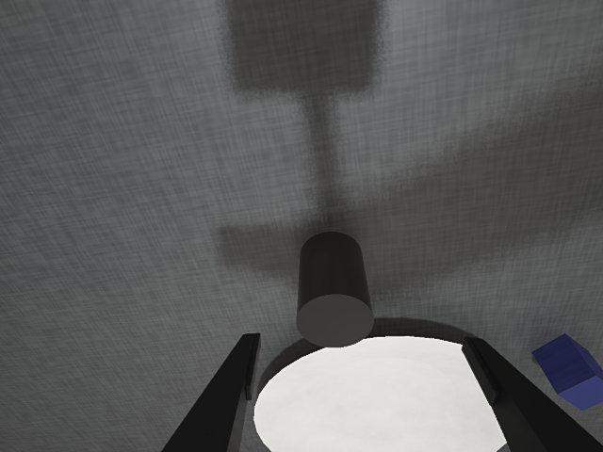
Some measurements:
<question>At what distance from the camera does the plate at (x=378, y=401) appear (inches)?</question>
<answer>13.2 inches</answer>
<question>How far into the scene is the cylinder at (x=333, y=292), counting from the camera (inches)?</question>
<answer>7.5 inches</answer>
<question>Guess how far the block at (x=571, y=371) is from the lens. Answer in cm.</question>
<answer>26.6 centimeters</answer>
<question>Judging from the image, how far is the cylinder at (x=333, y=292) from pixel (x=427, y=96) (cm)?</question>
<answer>11.4 centimeters</answer>
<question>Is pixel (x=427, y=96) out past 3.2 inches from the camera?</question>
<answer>yes</answer>
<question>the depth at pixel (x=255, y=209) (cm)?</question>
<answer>23.1 centimeters</answer>
